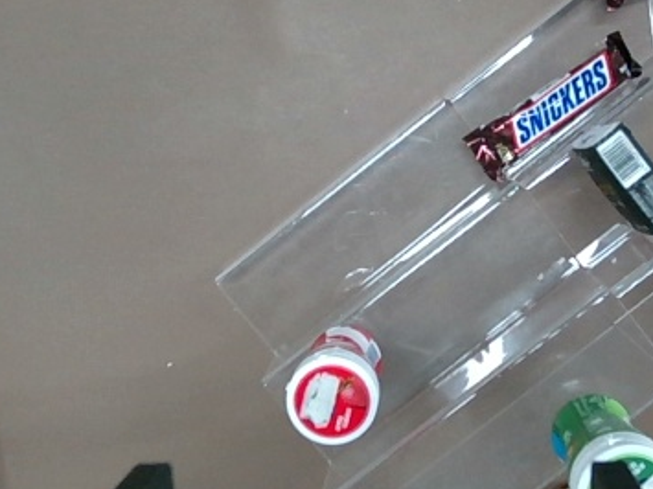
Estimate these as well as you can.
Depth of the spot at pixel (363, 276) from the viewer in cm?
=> It's roughly 58.6 cm from the lens.
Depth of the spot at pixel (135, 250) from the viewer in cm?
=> It's roughly 61.0 cm from the lens.
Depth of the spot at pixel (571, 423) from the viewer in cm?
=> It's roughly 41.8 cm from the lens.
